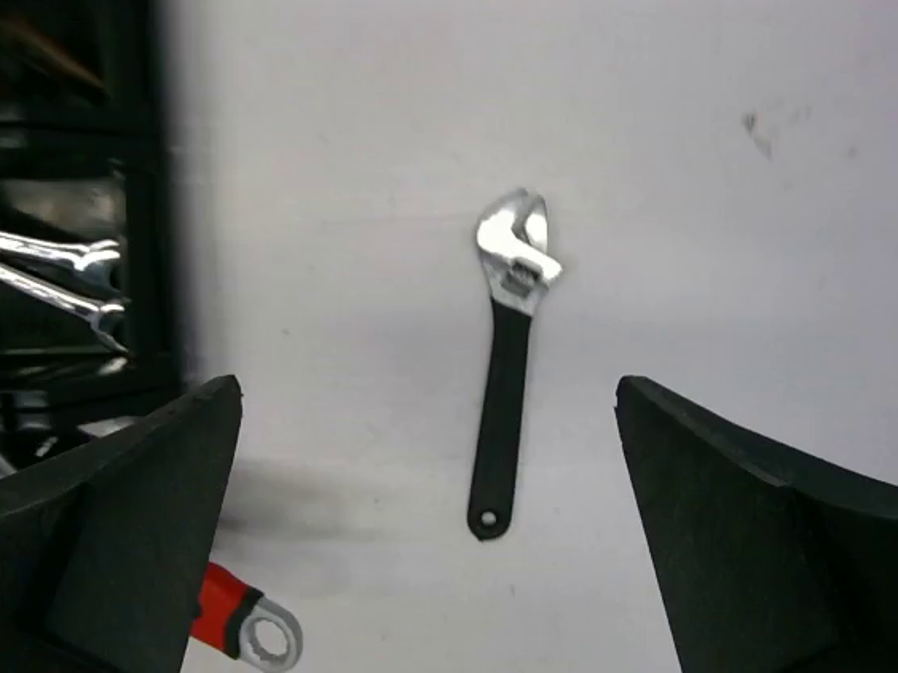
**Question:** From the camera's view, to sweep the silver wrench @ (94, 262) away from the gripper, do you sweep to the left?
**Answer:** yes

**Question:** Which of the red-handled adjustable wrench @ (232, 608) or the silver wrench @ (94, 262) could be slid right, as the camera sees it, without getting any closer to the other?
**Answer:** the red-handled adjustable wrench

